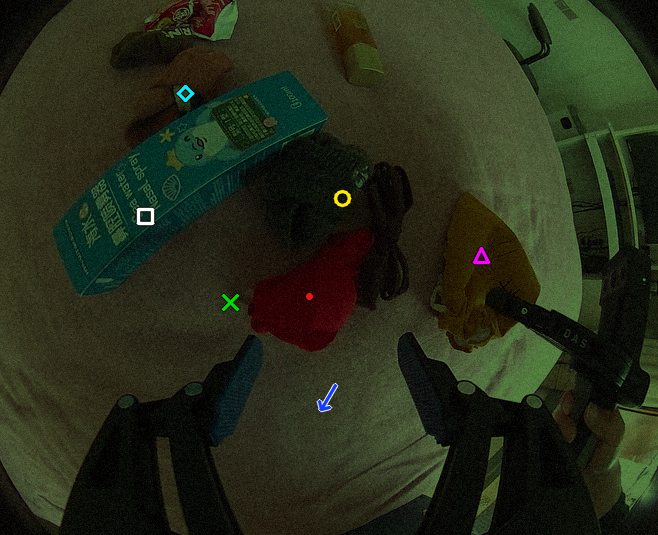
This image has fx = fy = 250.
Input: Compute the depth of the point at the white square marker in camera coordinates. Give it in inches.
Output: 3.9 inches, roughly.
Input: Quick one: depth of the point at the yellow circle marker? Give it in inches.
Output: I'd estimate 5.6 inches.
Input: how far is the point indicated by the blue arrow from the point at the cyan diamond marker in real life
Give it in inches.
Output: Around 9.9 inches.
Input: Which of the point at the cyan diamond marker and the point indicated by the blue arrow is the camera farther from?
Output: Probably the point indicated by the blue arrow.
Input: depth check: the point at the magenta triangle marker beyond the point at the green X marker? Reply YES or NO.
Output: YES.
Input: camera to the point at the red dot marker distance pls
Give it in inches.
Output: Close to 5.5 inches.
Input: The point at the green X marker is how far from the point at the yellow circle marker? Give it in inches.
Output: Approximately 3.8 inches.
